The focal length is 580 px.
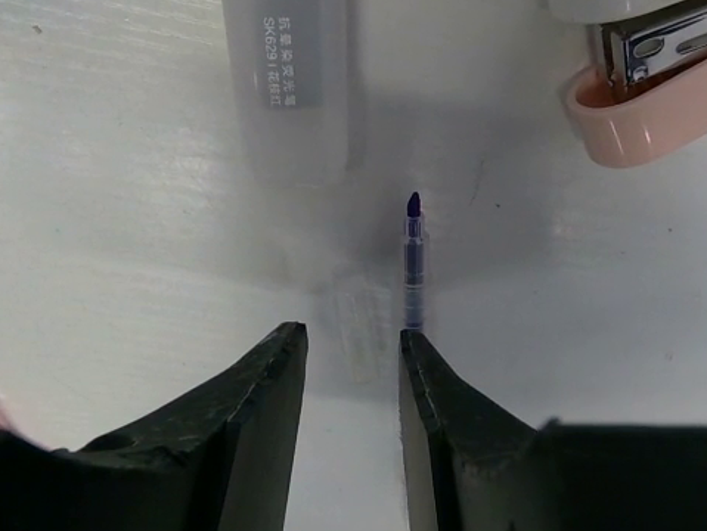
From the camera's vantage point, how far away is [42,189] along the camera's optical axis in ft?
0.457

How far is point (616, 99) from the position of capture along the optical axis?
0.118 meters

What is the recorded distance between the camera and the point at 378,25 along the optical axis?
0.123 meters

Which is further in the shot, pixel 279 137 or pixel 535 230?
pixel 535 230

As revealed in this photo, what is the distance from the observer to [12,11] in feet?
0.385

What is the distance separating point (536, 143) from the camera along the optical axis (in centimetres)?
14.0

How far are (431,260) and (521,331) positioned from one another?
4.0cm

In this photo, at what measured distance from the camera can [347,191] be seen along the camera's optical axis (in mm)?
144

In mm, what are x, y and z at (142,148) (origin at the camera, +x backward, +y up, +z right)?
(-135, 27, -49)

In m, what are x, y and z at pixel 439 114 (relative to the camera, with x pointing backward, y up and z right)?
(-0.135, 0.035, 0.020)

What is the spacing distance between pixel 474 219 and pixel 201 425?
0.093 meters

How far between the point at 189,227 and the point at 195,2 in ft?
0.175

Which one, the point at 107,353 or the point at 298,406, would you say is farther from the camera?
the point at 107,353

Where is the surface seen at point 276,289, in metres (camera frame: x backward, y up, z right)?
(-0.160, -0.007, -0.021)

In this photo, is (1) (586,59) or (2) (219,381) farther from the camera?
(1) (586,59)

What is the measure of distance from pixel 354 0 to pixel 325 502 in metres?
0.174

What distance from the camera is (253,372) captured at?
0.108 m

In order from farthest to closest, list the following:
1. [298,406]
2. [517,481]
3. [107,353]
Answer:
[107,353] > [298,406] > [517,481]

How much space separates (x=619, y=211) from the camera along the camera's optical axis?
6.01 inches

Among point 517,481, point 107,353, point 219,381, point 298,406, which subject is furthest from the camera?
point 107,353

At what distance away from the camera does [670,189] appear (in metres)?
0.150

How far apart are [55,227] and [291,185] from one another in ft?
0.196

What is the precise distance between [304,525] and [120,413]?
88 mm
